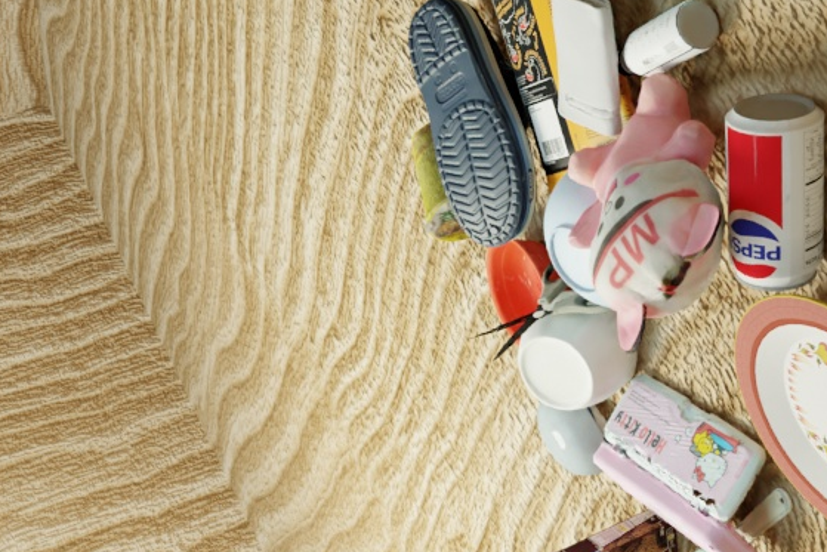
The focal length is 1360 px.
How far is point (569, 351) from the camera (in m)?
1.282
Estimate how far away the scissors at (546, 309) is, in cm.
128.9
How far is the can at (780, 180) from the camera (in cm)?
99.4
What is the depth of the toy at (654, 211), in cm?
104.8
